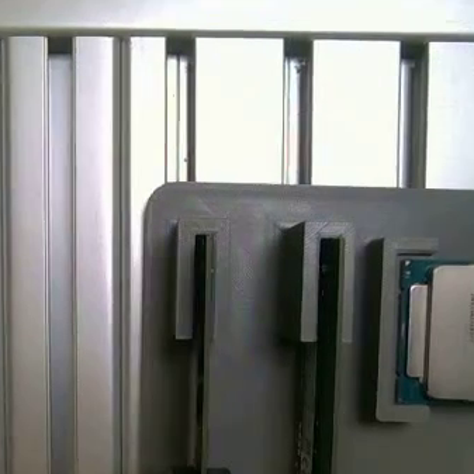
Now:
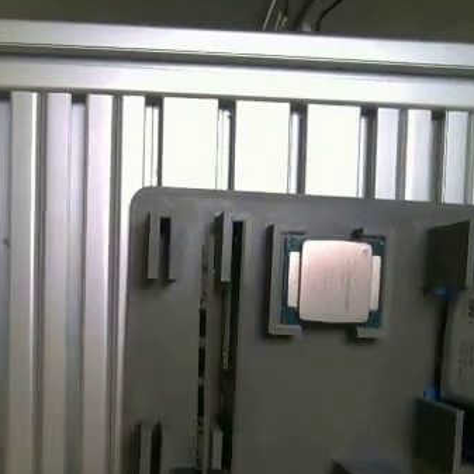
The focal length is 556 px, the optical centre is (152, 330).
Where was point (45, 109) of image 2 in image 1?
[7, 60]
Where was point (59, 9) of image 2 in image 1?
out of view
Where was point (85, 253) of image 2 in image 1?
[74, 290]
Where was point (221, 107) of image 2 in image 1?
[288, 52]
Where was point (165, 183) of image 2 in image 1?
[200, 175]
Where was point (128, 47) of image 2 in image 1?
out of view
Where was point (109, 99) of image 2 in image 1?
[107, 42]
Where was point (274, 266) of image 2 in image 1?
[385, 309]
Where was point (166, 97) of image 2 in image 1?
[200, 38]
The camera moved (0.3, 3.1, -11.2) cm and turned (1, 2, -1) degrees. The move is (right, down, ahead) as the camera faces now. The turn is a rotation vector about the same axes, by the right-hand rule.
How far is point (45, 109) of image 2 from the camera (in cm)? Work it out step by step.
In image 1: (7, 60)
Lens distortion: small
Without the rotation = (7, 60) rotated by (-1, -2, 1) degrees = (-8, 67)
Parallax in x = -8 - 45 = -53 px
Pixels from centre = -8 - 152 = -160 px
Depth = (focal length · move right - pixels from centre · move ahead) / parallax = (556 · 0.3 - (-160) · (-11.2)) / (-53) = (166.8 - 1792) / (-53) = -1625.2 / (-53) = 30.7 cm
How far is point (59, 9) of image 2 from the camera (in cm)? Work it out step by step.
In image 1: out of view, so can't triangulate
Depth ≈ 31.1 cm
